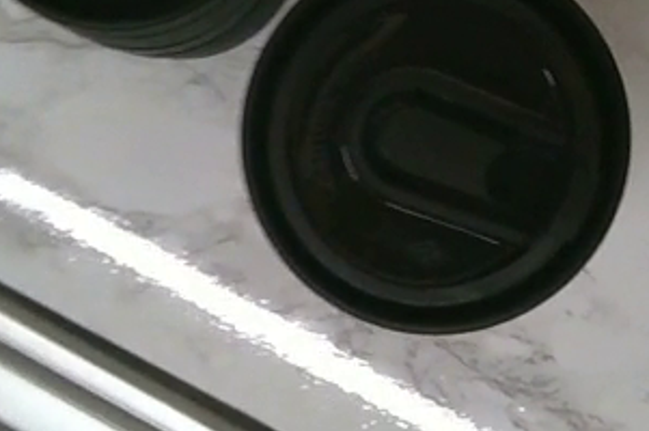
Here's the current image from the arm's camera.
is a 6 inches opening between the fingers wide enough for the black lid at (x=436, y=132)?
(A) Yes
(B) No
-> A
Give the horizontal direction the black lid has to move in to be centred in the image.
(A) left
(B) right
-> A
